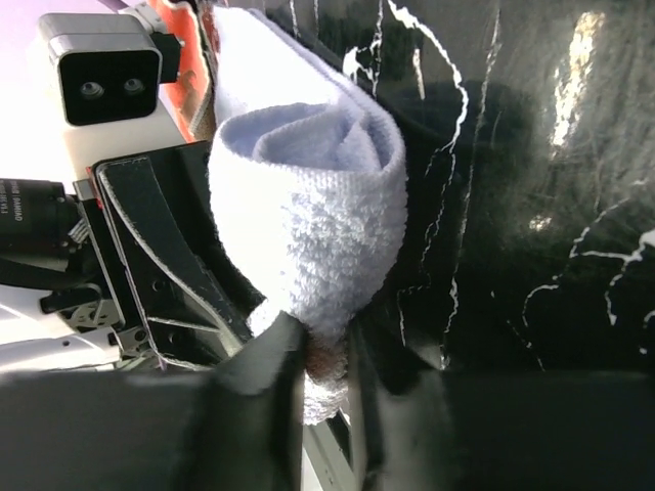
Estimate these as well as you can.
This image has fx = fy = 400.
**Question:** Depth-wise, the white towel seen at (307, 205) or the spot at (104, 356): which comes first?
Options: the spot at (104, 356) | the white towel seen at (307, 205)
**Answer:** the white towel seen at (307, 205)

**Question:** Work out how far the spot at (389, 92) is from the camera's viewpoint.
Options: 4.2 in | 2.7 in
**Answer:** 4.2 in

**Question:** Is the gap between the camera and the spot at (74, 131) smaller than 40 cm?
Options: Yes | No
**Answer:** Yes

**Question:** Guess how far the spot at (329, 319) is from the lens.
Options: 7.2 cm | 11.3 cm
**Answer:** 11.3 cm

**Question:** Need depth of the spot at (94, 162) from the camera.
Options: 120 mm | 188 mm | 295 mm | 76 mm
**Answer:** 188 mm

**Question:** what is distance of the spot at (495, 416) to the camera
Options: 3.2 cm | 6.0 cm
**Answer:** 3.2 cm

